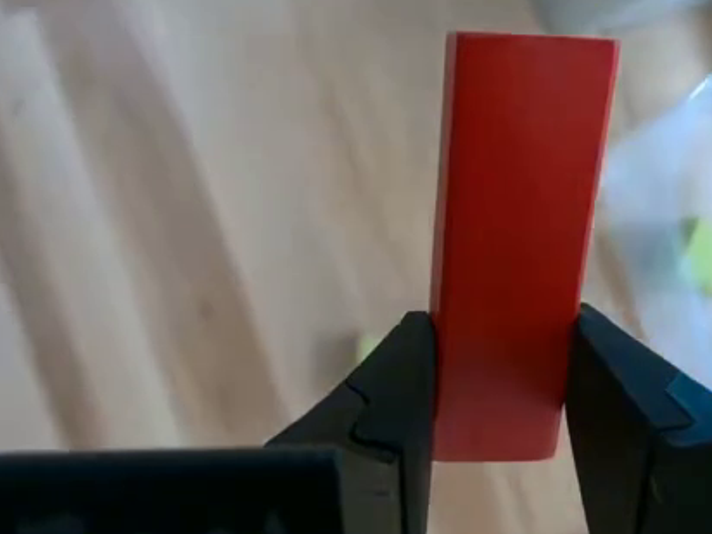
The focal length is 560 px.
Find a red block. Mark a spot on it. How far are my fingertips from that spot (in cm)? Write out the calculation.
Where the fingertips would meet: at (493, 331), depth ≈ 10.9 cm
Red block: at (519, 235), depth ≈ 9.0 cm
Ahead = object depth − fingertip depth = 9.0 − 10.9 = -1.9 cm
Right of the fingertips ≈ 0.2 cm
Down from the fingertips ≈ -1.8 cm
Straight-line distance = √(ahead² + right² + down²) = √((-1.9)² + 0.2² + (-1.8)²) = 2.6 cm
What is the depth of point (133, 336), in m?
0.242
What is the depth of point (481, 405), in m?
0.097
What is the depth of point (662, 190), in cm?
32.7
